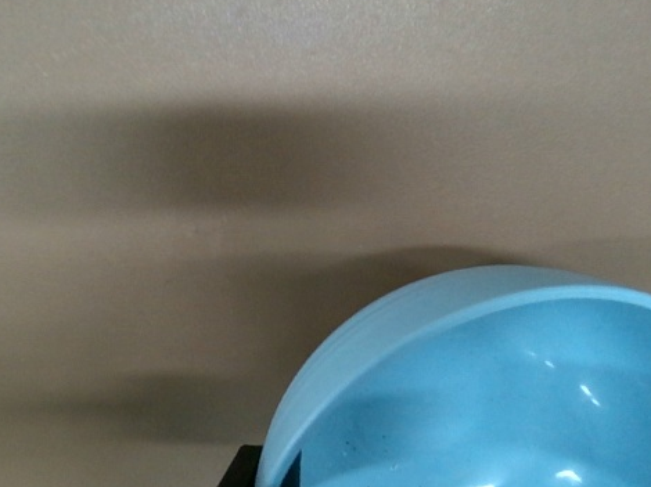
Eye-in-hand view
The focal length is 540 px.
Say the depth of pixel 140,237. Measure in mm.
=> ~165 millimetres.
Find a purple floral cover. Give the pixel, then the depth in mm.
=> No purple floral cover in this image.
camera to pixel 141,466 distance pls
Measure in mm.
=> ~194 millimetres.
